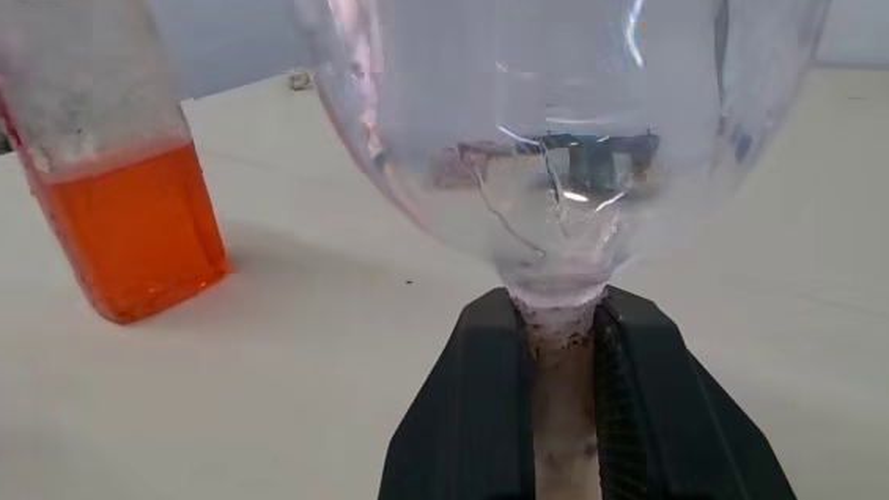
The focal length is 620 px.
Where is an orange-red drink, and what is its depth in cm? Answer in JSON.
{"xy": [134, 220], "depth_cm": 25.6}
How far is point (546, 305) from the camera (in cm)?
8.4
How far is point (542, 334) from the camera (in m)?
0.083
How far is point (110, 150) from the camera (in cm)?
24.4
